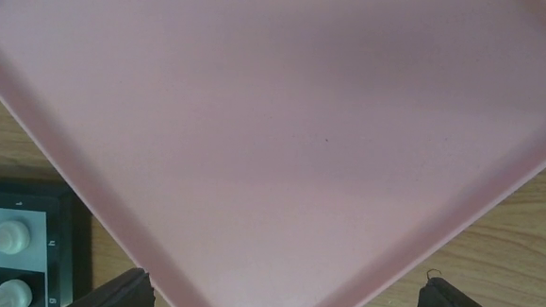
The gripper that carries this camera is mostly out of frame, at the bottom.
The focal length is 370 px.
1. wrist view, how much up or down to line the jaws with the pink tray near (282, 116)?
I'd say 0.5 in up.
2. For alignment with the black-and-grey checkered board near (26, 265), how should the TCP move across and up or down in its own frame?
Move the gripper 5.6 in left and 2.5 in down.
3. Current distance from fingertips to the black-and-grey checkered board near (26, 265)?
6.9 in from the fingertips.
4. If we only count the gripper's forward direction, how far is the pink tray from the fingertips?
About 4.1 in along the axis.
